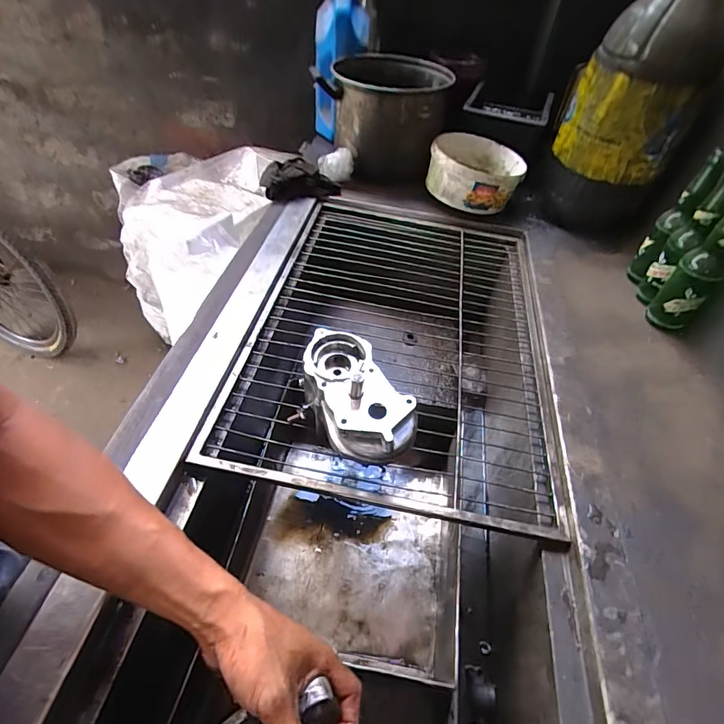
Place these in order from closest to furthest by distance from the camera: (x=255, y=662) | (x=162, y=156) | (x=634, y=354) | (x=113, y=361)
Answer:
(x=255, y=662) < (x=634, y=354) < (x=162, y=156) < (x=113, y=361)

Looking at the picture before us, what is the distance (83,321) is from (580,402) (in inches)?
80.13

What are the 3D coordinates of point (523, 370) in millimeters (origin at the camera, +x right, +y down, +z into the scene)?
(248, 13, 629)

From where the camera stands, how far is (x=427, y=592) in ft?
1.860

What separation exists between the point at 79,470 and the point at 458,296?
0.593m

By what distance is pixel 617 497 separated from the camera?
1.528 ft

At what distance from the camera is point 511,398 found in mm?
587

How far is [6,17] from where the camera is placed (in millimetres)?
1345

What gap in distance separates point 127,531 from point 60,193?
2.116 meters

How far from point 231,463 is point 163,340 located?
5.081 ft

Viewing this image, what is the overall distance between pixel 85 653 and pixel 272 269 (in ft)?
1.796

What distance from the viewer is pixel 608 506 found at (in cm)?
45.9

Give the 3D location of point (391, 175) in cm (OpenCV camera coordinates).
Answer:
(6.4, -40.7, 89.4)

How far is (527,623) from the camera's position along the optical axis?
1.458 feet

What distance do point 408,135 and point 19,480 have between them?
2.929 feet

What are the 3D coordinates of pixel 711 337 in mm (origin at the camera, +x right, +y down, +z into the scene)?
(514, -37, 603)

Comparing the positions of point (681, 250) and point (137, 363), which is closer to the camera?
point (681, 250)

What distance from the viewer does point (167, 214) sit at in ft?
3.367

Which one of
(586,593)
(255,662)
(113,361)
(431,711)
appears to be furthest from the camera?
(113,361)

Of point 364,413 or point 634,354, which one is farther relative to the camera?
point 634,354

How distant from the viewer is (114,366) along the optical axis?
1.735 metres

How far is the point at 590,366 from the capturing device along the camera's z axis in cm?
60.2

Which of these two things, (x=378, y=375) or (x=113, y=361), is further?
(x=113, y=361)
